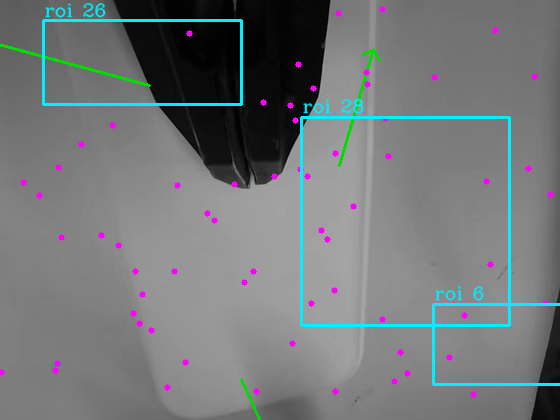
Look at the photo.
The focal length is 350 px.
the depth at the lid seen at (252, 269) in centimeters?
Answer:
Along the camera's viewing axis, the lid seen at (252, 269) is 11.9 cm out.
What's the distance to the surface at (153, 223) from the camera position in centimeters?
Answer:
The camera is separated from the surface at (153, 223) by 10.4 cm.
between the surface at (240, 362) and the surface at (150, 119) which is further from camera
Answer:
Between the surface at (240, 362) and the surface at (150, 119), the one lying at greater depth is the surface at (240, 362).
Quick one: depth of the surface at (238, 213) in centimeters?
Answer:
The surface at (238, 213) is at a depth of 10.9 cm.
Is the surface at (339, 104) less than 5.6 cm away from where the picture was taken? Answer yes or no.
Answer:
no
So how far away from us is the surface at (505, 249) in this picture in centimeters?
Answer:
The picture puts the surface at (505, 249) at a depth of 18.1 cm.
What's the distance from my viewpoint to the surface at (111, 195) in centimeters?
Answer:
Looking through the camera, the surface at (111, 195) is about 10.2 cm away.
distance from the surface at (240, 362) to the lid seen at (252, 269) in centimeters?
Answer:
The straight-line distance between the surface at (240, 362) and the lid seen at (252, 269) is 4.3 cm.
